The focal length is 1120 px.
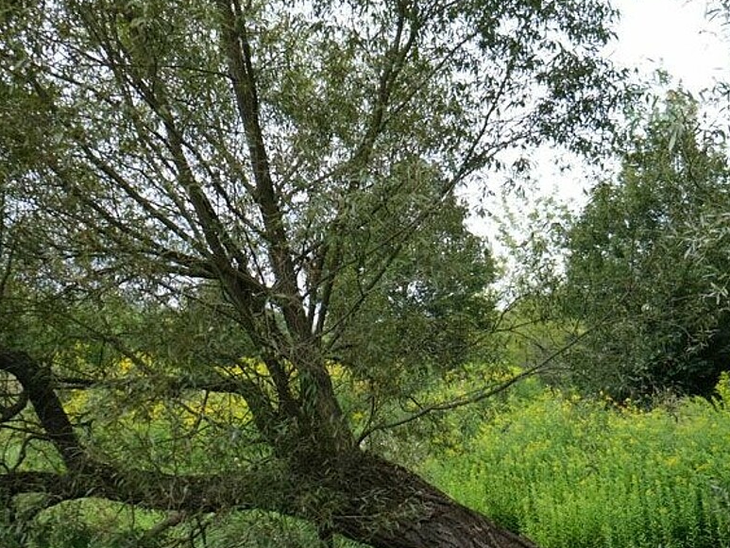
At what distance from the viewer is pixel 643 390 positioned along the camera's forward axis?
10.5m

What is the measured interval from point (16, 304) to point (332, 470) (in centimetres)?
232

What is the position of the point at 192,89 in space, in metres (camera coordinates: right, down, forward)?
(-1.06, -1.13, 6.88)

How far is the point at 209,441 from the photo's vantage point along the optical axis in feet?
22.3

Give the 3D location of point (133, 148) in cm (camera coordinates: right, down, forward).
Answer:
(-139, -75, 670)

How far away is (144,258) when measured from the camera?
22.3 ft

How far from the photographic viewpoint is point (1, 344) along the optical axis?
7.18 m

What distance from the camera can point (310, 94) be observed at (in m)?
7.51

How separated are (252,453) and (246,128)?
6.71ft

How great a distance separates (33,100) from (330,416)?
260 centimetres

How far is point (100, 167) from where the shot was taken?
6.66 metres

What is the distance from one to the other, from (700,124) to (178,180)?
2.99 metres

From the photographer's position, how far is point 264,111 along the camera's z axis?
7379 mm

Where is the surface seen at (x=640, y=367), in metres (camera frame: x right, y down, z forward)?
(1.80, 0.61, 7.40)

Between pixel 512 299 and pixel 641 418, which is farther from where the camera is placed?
pixel 641 418

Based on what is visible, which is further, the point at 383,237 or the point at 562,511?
the point at 562,511

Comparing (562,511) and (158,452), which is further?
(562,511)

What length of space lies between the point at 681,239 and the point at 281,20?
3099mm

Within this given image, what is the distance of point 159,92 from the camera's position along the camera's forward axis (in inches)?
262

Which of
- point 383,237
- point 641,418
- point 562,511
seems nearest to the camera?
point 383,237

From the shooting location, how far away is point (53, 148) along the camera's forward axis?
21.3 feet

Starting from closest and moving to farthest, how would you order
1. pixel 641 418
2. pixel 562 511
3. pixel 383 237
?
pixel 383 237
pixel 562 511
pixel 641 418

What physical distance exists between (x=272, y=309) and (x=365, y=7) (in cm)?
227
